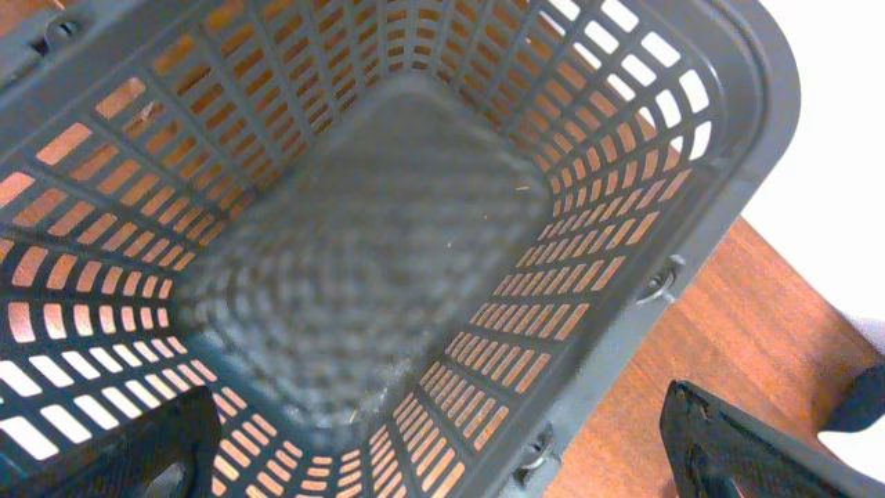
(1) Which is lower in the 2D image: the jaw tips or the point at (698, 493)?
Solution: The point at (698, 493) is lower in the 2D image.
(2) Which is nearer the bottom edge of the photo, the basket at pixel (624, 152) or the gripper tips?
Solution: The gripper tips are closer to the bottom edge than the basket at pixel (624, 152).
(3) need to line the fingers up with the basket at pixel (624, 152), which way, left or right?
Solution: Easy: right.
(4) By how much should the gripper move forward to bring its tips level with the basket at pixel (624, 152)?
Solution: 287 mm or so.
